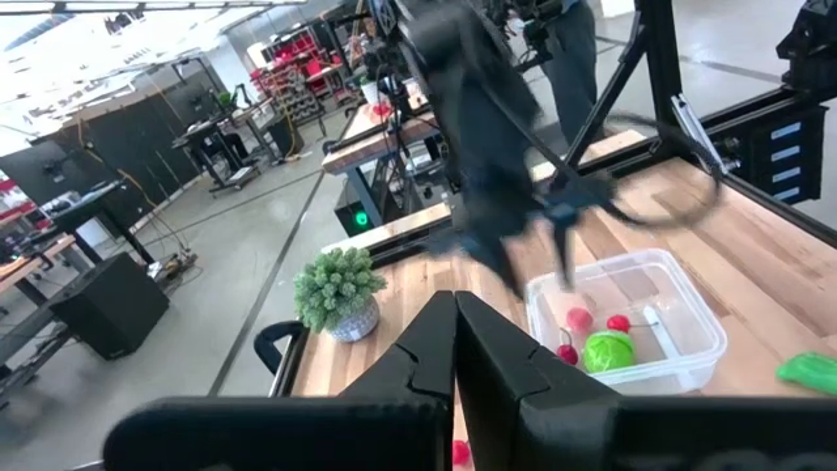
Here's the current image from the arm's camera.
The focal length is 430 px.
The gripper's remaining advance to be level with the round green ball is 0.274 metres.
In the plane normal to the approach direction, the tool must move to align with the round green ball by 0.182 metres to the right and 0.197 metres down.
